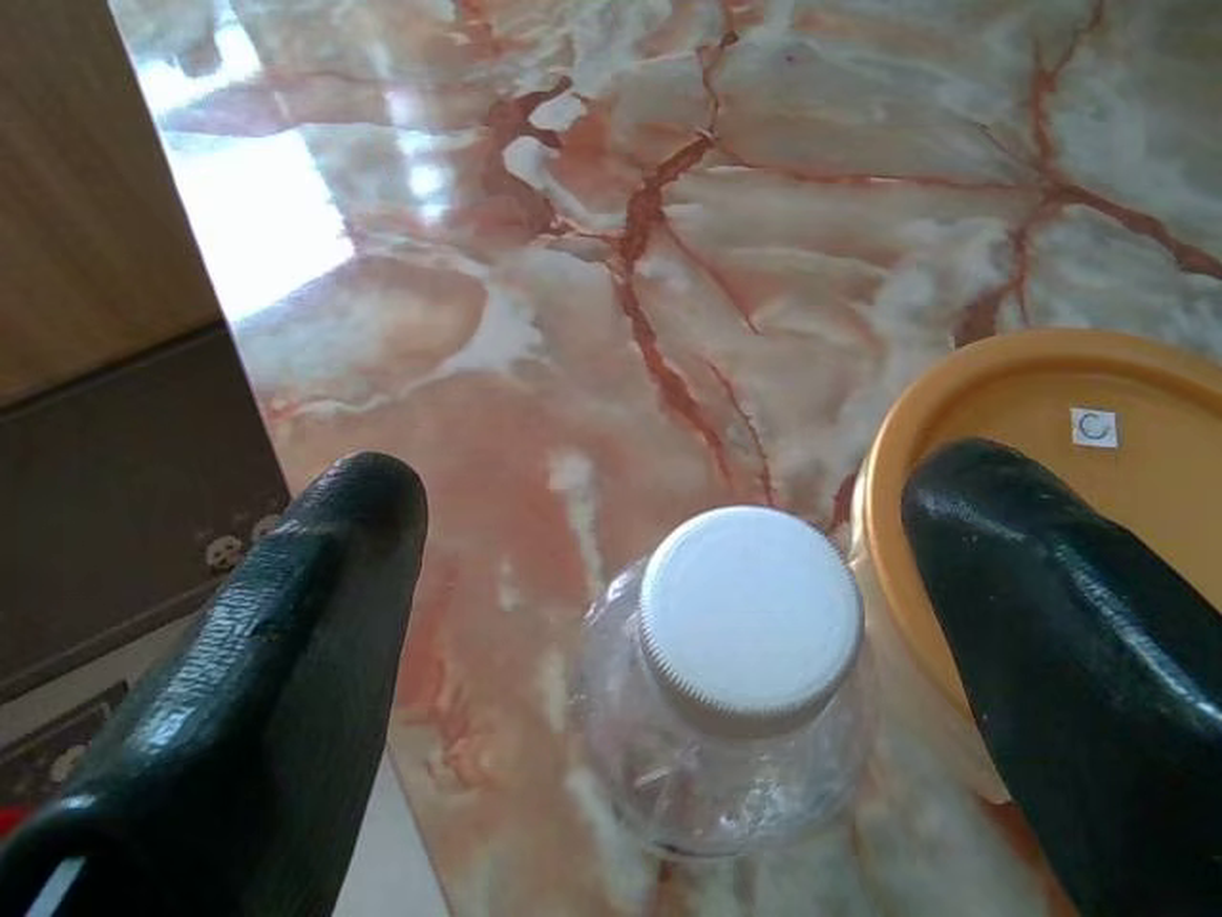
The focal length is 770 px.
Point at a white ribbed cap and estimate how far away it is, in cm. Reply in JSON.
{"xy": [749, 597], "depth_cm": 9.5}
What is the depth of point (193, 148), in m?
0.348
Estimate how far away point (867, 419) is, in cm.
26.6
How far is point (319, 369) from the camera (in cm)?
28.0
